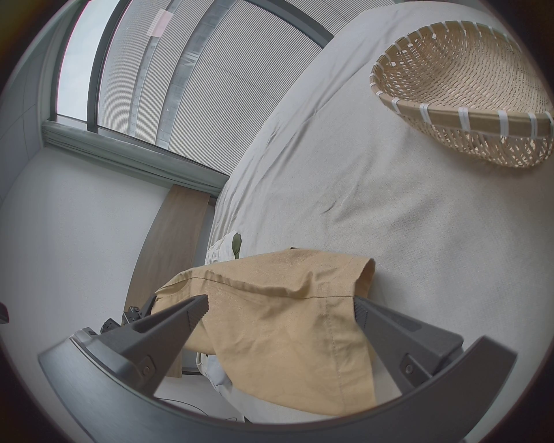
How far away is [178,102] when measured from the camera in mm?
821

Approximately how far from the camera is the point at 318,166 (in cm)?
29.5

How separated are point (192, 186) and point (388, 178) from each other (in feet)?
4.984

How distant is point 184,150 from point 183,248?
85.4 cm

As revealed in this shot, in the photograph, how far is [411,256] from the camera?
0.121m

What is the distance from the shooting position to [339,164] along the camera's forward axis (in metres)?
0.246

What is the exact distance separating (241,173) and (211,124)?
1.886 feet

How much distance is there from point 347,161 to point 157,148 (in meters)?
1.564

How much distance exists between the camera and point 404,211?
5.41 inches

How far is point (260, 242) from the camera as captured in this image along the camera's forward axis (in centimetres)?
41.9

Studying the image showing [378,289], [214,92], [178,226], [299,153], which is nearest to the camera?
[378,289]

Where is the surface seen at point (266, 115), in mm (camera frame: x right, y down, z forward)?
(-77, -814, 997)

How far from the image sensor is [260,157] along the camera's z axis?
659 mm

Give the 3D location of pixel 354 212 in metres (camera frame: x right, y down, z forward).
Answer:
(0.110, -0.014, 0.199)

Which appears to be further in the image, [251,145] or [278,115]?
[251,145]

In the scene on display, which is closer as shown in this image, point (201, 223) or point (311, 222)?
point (311, 222)

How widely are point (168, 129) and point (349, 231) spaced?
1499 mm

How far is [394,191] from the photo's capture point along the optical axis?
0.153m

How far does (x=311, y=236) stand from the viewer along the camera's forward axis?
0.852 feet

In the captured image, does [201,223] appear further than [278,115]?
Yes

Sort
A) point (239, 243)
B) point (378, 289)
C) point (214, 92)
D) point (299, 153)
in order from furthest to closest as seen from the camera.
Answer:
point (214, 92), point (239, 243), point (299, 153), point (378, 289)

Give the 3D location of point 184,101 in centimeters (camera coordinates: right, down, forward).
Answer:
(-69.8, -91.2, 82.8)

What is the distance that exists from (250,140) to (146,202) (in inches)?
42.39
